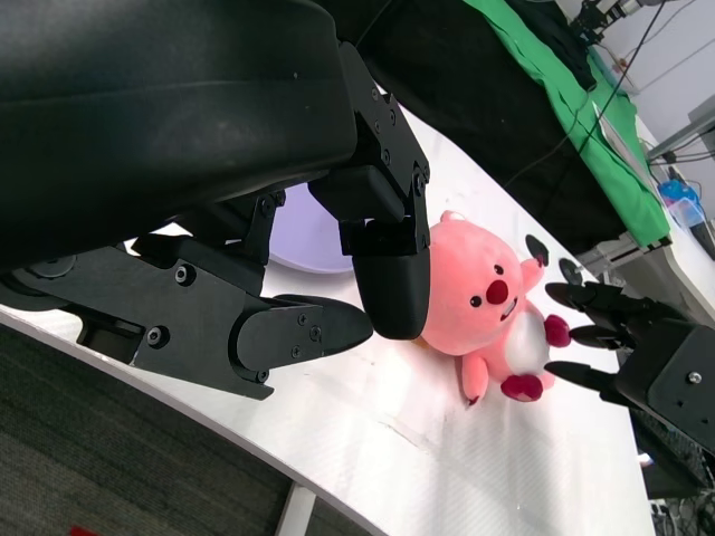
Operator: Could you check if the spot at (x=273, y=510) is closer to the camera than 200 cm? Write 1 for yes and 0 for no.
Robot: 1
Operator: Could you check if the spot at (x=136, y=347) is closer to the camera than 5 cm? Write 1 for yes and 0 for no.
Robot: 0
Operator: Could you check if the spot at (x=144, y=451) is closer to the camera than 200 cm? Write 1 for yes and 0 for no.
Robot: 1
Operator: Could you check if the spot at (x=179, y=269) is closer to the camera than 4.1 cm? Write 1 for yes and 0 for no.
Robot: 0
